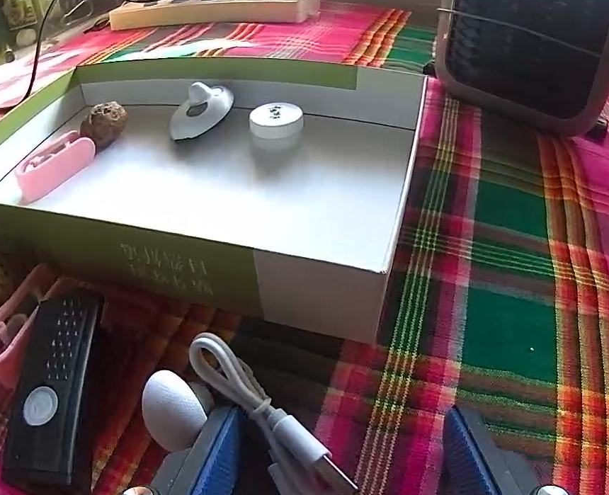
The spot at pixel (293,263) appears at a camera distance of 0.123 metres.
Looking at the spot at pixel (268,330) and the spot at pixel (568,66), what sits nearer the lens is the spot at pixel (268,330).
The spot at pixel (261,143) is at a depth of 0.214 metres.
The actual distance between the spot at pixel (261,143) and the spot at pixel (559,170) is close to 0.165 metres.
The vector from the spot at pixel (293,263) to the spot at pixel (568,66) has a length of 0.208 metres.
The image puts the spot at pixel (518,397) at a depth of 0.123 metres.
